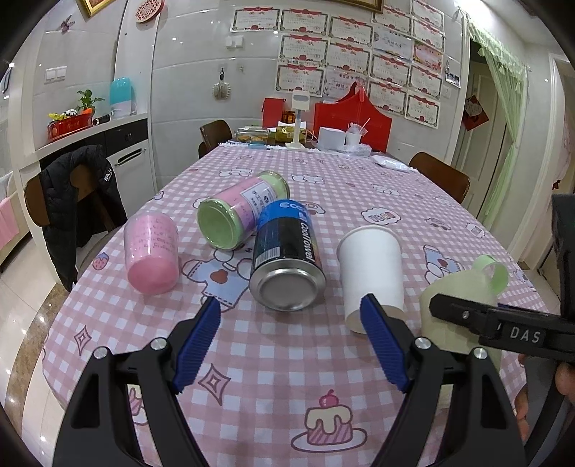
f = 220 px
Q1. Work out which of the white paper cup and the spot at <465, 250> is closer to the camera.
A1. The white paper cup

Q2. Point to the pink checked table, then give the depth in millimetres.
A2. <273, 359>, 163 millimeters

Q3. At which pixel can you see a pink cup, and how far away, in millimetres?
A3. <153, 252>, 177 millimeters

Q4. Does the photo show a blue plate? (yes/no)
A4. No

